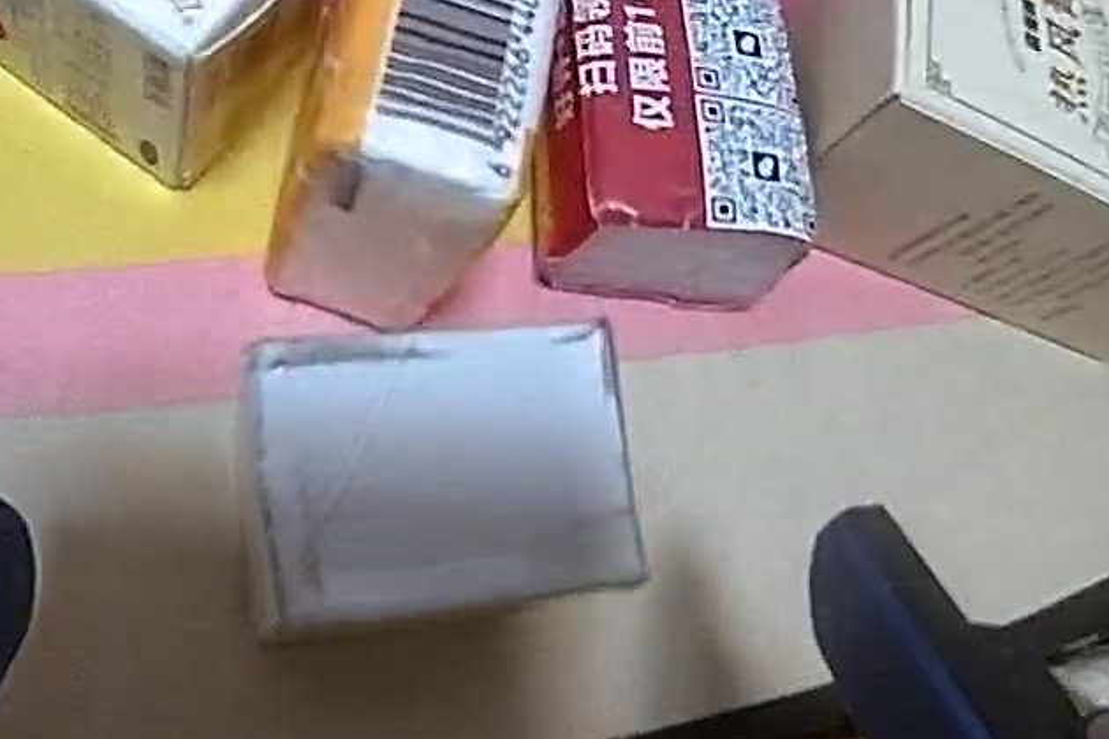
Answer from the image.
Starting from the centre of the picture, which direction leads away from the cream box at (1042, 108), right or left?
Left.
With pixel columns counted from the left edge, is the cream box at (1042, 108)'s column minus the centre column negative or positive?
Positive.
